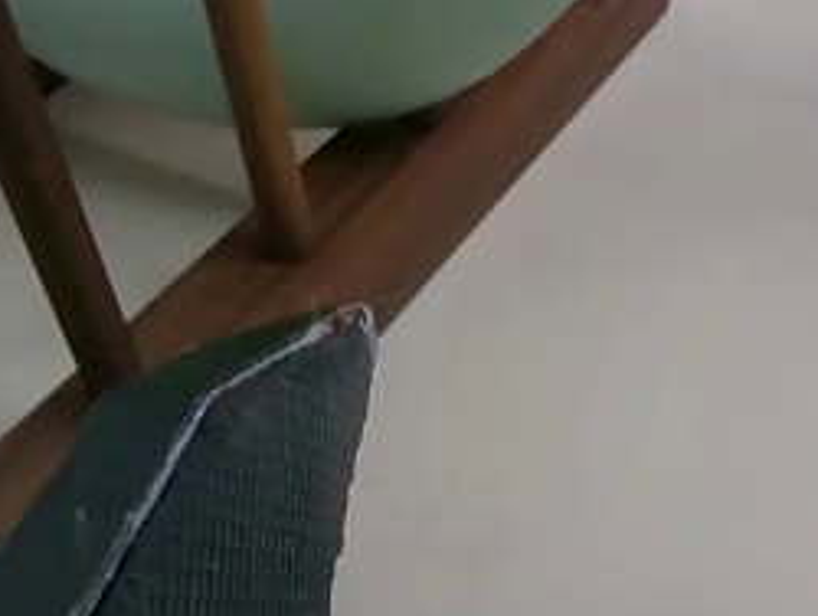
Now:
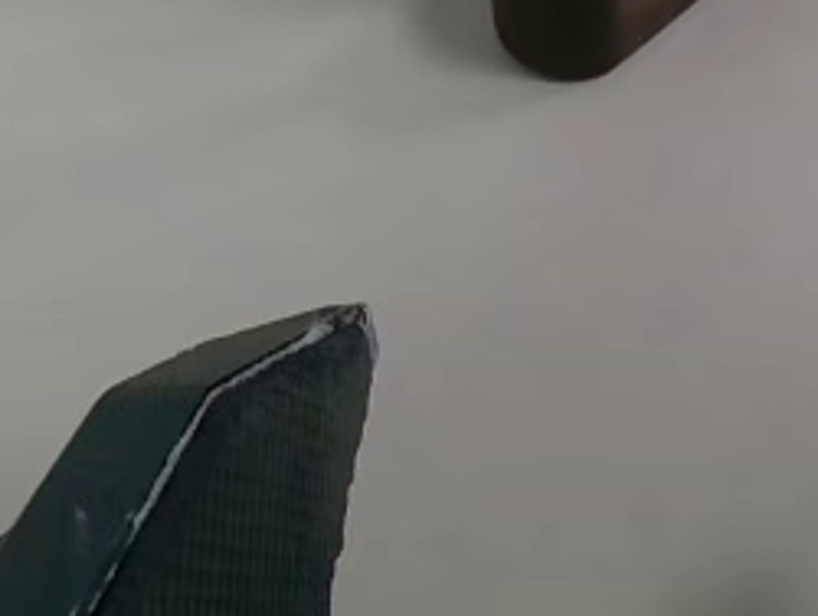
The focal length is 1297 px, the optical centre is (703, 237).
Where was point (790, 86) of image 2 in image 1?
out of view
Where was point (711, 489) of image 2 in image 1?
out of view
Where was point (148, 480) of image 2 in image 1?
on the gripper
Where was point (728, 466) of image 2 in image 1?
out of view
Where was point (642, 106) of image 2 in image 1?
out of view
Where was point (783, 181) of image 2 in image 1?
out of view
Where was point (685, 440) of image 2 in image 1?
out of view
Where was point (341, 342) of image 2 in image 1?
on the gripper
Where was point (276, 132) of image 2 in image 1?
out of view
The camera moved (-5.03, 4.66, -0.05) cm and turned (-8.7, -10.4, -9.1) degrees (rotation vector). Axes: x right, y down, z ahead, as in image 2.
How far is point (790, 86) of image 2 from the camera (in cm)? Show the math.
In image 1: out of view, so can't triangulate
Depth by eye: about 19.2 cm
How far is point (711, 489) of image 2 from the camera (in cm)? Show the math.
In image 1: out of view, so can't triangulate
Depth by eye: about 14.5 cm
